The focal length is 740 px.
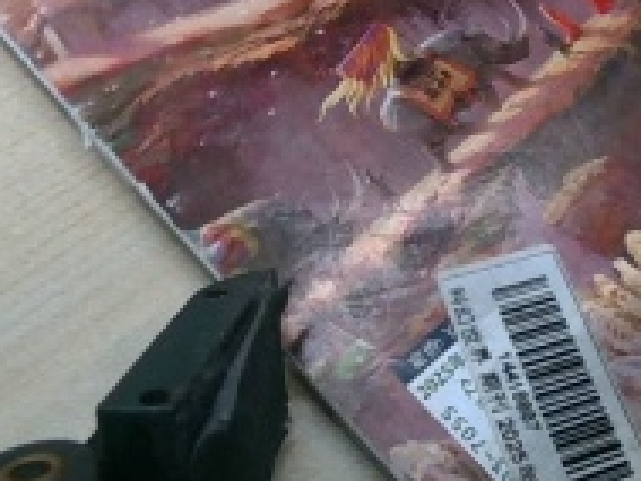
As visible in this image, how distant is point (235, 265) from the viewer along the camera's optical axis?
0.370 ft

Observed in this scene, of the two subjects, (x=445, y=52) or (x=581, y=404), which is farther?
(x=445, y=52)

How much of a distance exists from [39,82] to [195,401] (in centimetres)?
9.2

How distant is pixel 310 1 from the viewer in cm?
13.8

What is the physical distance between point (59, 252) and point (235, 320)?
2.11 inches

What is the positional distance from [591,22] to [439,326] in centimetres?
7.0

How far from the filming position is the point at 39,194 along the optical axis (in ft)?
0.422

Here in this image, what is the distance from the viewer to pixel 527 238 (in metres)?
0.112

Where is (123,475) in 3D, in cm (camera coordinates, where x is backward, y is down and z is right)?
(-6.6, 2.0, -1.7)

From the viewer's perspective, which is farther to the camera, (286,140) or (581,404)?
(286,140)

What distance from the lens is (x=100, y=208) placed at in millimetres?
127

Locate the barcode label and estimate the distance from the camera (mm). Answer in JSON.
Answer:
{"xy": [544, 387], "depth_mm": 100}

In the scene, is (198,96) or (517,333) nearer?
(517,333)

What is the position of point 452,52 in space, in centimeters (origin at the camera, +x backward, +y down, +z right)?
(-13.1, -3.4, 2.4)

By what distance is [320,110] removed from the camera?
0.414ft

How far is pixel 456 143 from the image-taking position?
12.2cm

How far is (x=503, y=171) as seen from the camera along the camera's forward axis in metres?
0.118
